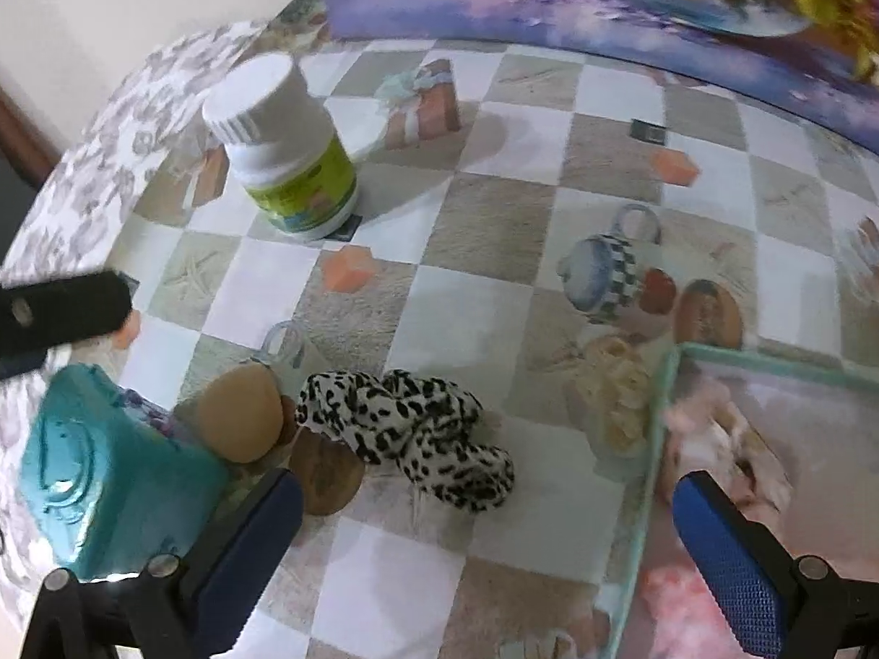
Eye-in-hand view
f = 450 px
camera to the black-and-white spotted cloth at (x=417, y=423) distance pls
Options: 15.6 cm | 1.7 cm | 3.6 cm | 7.4 cm
15.6 cm
How long is the black-and-white spotted cloth at (x=417, y=423) from one end to the other?
Options: 15.1 cm | 4.9 cm | 8.6 cm | 26.4 cm
8.6 cm
